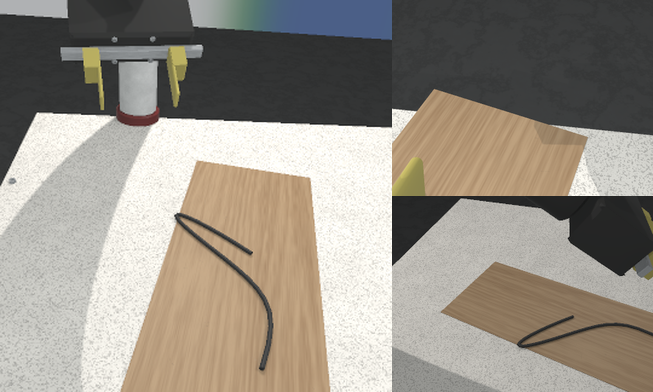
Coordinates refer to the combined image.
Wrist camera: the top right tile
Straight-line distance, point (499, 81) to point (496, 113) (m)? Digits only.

1.119

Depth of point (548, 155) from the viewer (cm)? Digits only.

38.6

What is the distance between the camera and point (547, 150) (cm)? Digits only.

39.0

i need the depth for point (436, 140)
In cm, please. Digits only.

40.4

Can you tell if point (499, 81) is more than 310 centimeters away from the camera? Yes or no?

no

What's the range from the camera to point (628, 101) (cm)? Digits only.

144.2

